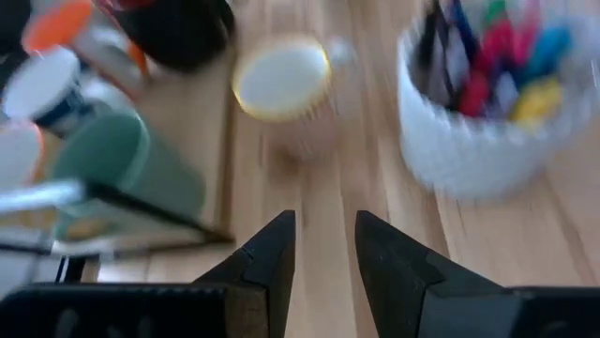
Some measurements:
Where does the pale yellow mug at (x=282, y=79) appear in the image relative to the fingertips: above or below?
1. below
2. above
2. above
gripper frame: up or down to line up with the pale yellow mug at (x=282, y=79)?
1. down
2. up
2. up
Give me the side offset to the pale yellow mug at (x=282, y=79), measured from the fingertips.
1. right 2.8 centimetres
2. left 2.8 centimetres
2. left 2.8 centimetres
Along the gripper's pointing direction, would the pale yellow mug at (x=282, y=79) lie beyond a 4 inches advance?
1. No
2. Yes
2. Yes
